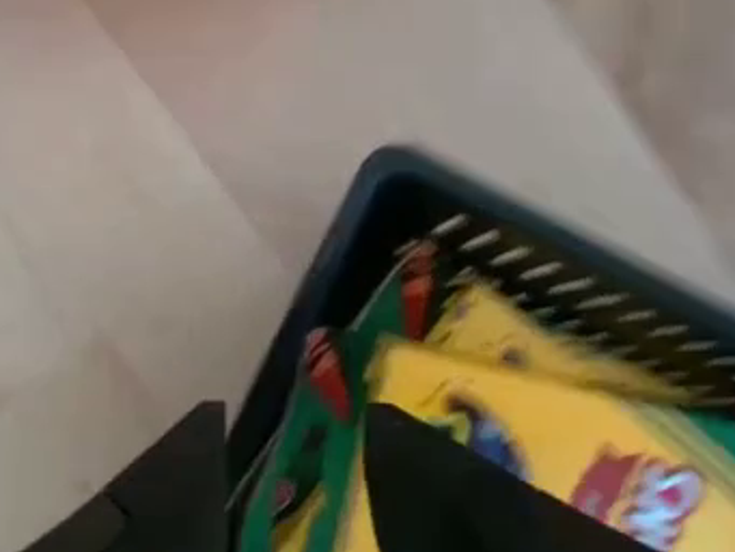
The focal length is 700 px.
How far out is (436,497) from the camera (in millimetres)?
80

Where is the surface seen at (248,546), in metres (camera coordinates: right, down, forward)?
(-0.023, 0.053, 0.132)

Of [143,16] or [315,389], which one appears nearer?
[315,389]

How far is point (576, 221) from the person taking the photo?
0.191m

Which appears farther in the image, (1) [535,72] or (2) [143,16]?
(1) [535,72]

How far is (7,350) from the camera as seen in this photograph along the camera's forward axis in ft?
0.519

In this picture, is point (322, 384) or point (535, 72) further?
point (535, 72)

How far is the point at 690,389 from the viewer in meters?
0.157

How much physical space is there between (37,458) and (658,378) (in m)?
0.142

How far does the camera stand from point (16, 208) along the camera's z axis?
15.9 cm

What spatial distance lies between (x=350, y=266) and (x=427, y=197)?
0.71 inches

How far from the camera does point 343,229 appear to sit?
120 mm

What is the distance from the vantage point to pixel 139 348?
0.544 feet

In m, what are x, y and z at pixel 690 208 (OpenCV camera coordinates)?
(0.081, -0.017, 0.198)

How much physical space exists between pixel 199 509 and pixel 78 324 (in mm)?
109

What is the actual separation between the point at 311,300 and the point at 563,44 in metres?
0.110

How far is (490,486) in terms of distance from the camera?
0.080 metres
